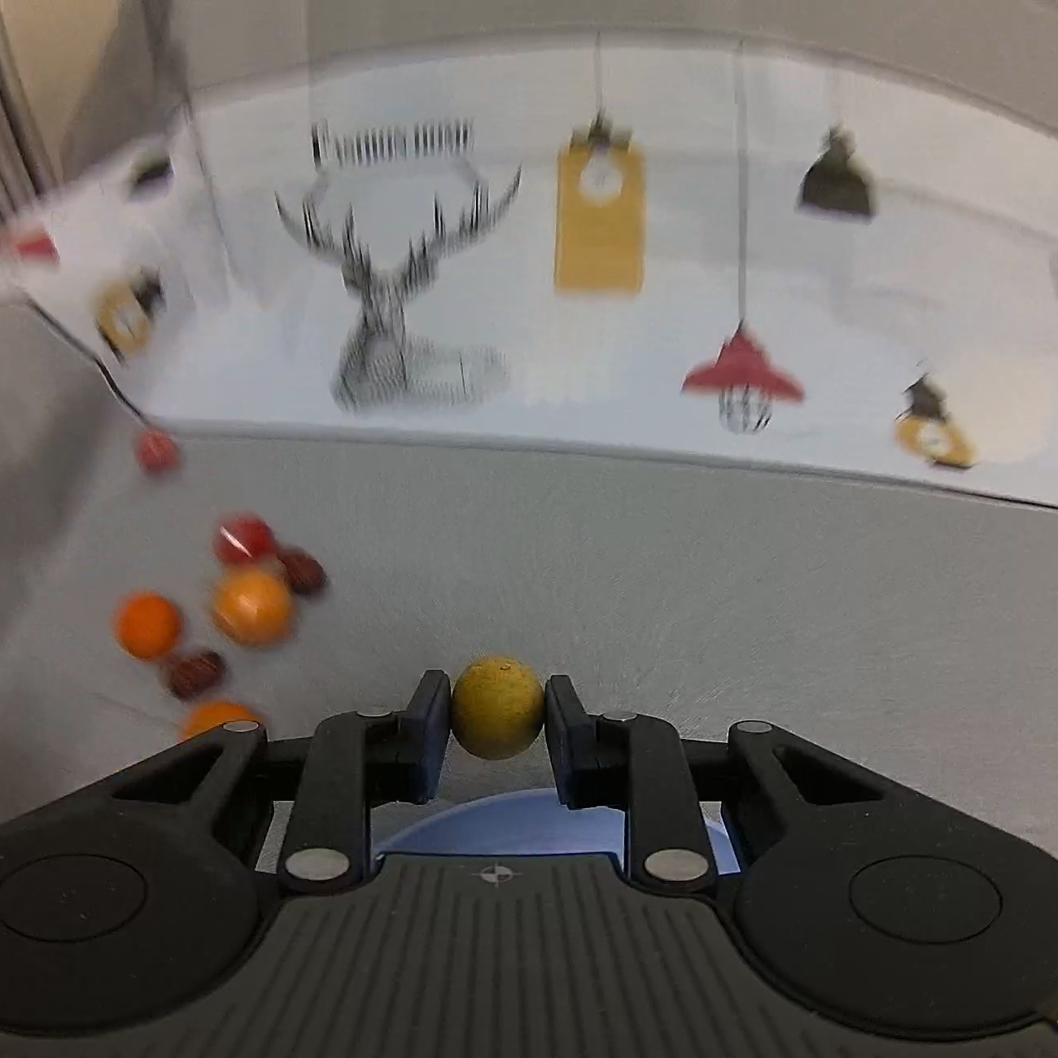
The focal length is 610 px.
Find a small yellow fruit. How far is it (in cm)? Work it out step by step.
Pixel: (496, 706)
Edge pixels: (497, 656), (497, 759)
Size in the image = 759 - 656 = 103 px
Actual size ≈ 2.4 cm
Depth = focal length * actual size / size in the image = 610 * 2.4 / 103 = 14.2 cm
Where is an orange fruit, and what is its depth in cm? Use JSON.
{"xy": [148, 622], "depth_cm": 28.0}
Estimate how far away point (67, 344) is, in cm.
32.8
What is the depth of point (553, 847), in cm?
21.0
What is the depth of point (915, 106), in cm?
25.9
